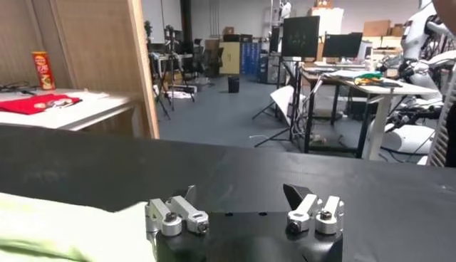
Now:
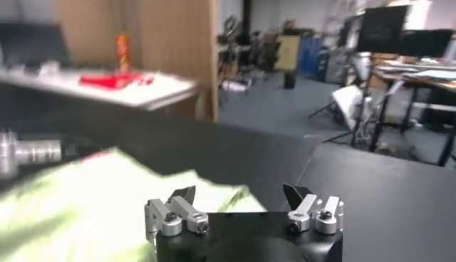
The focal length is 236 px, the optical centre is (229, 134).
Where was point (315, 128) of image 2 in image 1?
[258, 128]
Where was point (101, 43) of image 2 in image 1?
[16, 61]
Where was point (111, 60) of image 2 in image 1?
[32, 80]
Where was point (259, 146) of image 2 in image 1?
[181, 156]
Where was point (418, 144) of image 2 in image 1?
[344, 132]
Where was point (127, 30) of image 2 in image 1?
[46, 46]
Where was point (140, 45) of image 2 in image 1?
[63, 61]
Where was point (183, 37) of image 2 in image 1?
[111, 51]
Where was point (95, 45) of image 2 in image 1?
[8, 64]
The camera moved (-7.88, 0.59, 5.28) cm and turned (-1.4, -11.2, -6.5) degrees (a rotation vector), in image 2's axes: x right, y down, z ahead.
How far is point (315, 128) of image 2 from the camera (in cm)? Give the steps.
Same point in image 1: (258, 128)
Lens distortion: small
Corrected for the turn = (258, 128) rotated by (1.4, 11.2, 6.5) degrees = (307, 128)
Parallax in x = 307 - 315 = -8 px, too small to triangulate
Depth by eye ≈ 303.3 cm
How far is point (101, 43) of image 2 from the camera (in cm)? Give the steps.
Same point in image 1: (16, 61)
Lens distortion: small
Corrected for the turn = (16, 61) rotated by (1.4, 11.2, 6.5) degrees = (95, 46)
Parallax in x = 95 - 101 = -6 px, too small to triangulate
Depth by eye ≈ 175.0 cm
